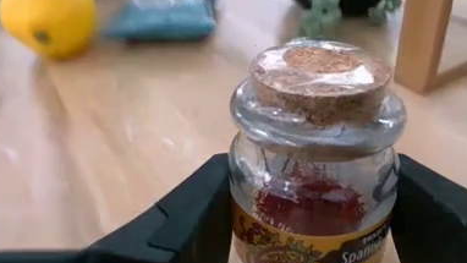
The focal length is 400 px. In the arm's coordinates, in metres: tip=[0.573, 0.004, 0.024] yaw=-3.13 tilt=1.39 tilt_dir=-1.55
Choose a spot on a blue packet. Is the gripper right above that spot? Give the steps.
Blue packet: pixel (169, 7)
Where the gripper would land: (313, 174)
Offset right in the picture ~ -0.079 m
Offset up in the picture ~ 0.165 m
Picture right, in the arm's axes = (cos(yaw), sin(yaw)) = (cos(-3.13), sin(-3.13)) = (-1.000, -0.012)
Picture up, in the arm's axes = (-sin(yaw), cos(yaw)) = (0.012, -1.000)
Move = offset right * picture right + offset up * picture up = -0.079 * (-1.000, -0.012) + 0.165 * (0.012, -1.000) = (0.081, -0.164) m
New position = tip + move = (0.573, 0.004) + (0.081, -0.164) = (0.654, -0.160) m
Distance to move = sqrt(0.081**2 + (-0.164)**2) = 0.183 m
Lined up (within 0.02 m)? 0.183 >= 0.02, so no
